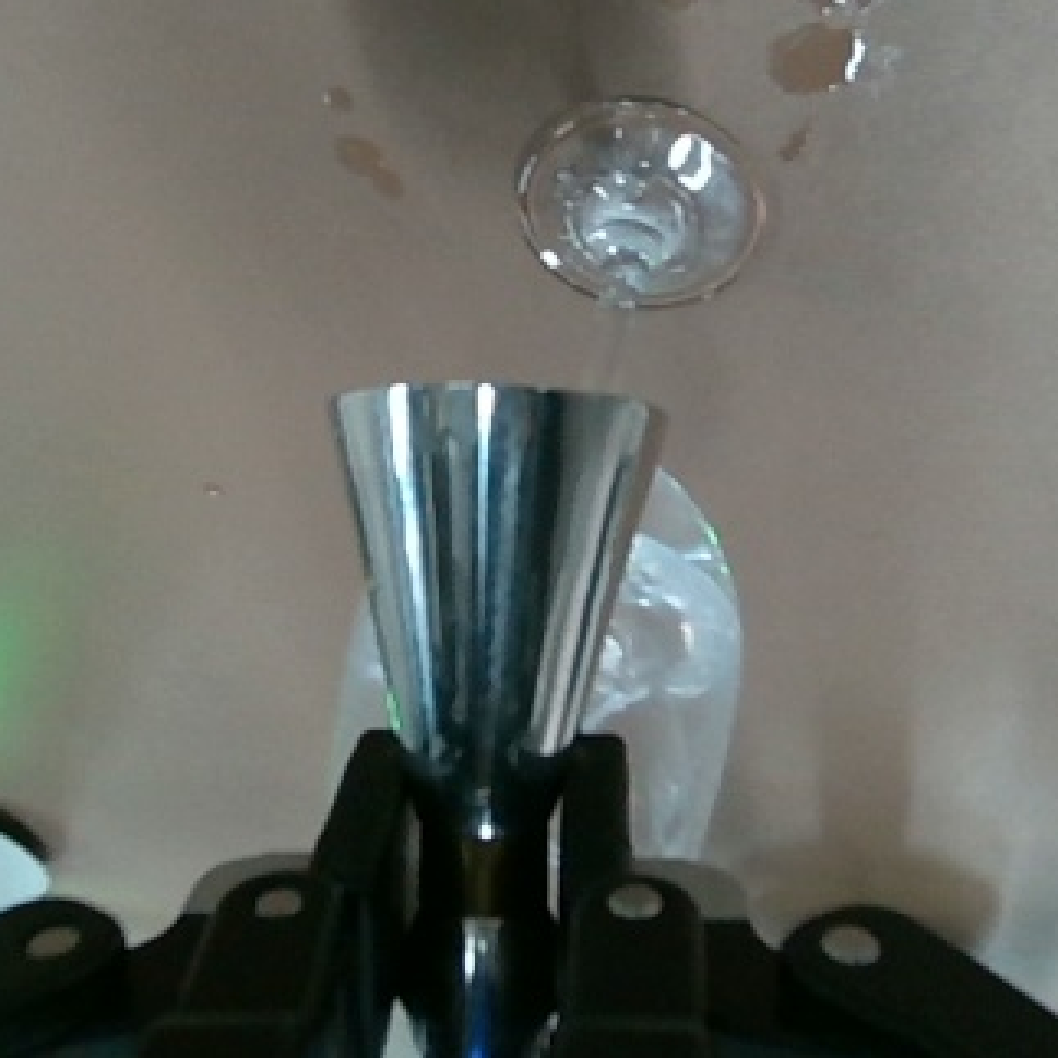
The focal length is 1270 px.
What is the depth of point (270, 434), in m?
0.45
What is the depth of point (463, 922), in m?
0.14
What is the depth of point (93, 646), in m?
0.58
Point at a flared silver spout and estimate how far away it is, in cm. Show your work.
Position in the image: (496, 492)
Endpoints: (497, 384), (497, 833)
Apparent size = 833 - 384 = 449 px
Actual size ≈ 5.1 cm
Distance from the camera = focal length · actual size / apparent size = 1270 · 5.1 / 449 = 14.4 cm
